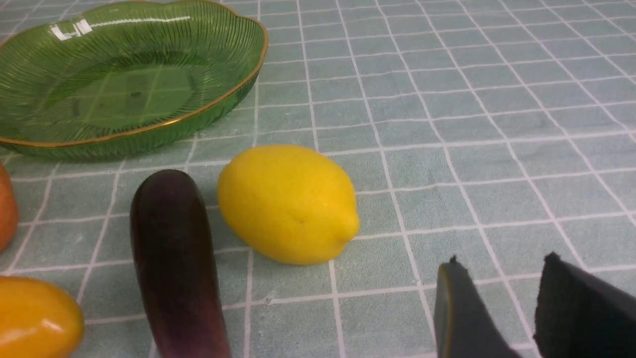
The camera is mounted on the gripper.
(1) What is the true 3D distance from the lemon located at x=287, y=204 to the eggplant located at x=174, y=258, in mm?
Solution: 61 millimetres
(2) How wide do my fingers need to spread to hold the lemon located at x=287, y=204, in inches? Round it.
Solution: 3 inches
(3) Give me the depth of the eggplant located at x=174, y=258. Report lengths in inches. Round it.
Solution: 8 inches
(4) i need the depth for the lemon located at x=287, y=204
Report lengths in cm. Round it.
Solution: 23 centimetres
